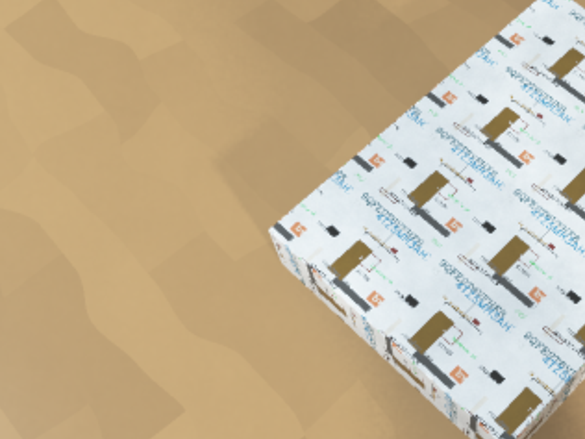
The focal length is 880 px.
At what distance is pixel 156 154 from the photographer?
2.267 ft

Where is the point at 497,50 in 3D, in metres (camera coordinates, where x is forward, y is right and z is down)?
(0.625, 0.147, -0.122)

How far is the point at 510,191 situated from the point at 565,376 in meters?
0.13

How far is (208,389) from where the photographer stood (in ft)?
1.95

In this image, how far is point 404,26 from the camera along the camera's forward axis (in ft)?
2.35

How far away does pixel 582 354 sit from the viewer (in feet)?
1.67

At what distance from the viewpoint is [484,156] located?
0.58 meters

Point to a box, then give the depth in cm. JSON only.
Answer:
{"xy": [524, 217], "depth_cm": 55.8}

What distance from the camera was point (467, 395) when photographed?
0.51 m

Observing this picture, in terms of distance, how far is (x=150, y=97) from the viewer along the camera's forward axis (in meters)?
0.72

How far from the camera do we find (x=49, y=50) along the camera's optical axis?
75.5 cm

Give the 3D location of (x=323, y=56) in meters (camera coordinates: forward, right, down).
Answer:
(0.712, 0.025, -0.130)
